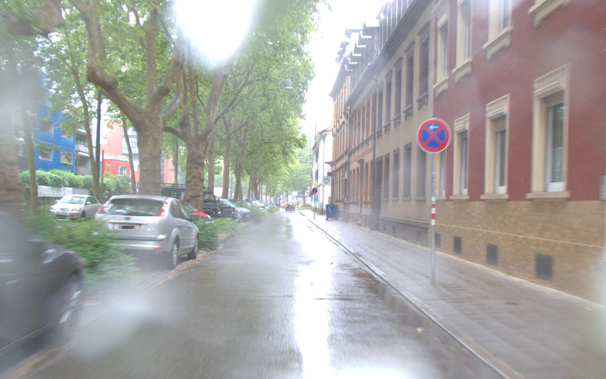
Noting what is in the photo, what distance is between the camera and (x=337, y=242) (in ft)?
70.3

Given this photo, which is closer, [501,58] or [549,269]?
[549,269]

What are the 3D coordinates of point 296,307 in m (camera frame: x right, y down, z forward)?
(-0.09, 1.59, 8.51)

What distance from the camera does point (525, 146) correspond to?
37.7ft

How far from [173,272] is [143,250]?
784 millimetres

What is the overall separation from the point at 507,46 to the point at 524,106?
65.8 inches

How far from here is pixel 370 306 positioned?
336 inches

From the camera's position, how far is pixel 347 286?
35.1 ft

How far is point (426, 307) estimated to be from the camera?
8593 millimetres

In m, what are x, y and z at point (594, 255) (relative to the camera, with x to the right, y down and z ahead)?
(4.21, 0.91, 8.72)

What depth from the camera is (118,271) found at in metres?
8.75

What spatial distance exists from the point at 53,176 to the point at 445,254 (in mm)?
49996

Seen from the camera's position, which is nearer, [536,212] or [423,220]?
[536,212]

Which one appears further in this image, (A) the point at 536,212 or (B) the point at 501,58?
(B) the point at 501,58

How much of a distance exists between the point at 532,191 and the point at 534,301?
2996 mm

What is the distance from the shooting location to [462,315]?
789 centimetres

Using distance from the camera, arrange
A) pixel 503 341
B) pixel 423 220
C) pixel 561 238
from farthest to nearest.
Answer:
pixel 423 220 > pixel 561 238 > pixel 503 341

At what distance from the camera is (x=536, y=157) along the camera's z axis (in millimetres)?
10956

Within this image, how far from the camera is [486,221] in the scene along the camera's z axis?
13.7 m

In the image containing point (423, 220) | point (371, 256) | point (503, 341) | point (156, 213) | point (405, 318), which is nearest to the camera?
point (503, 341)

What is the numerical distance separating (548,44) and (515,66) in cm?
159

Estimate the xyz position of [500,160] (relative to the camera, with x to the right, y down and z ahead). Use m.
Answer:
(4.37, -0.60, 13.41)

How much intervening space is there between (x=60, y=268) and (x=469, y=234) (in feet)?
36.6
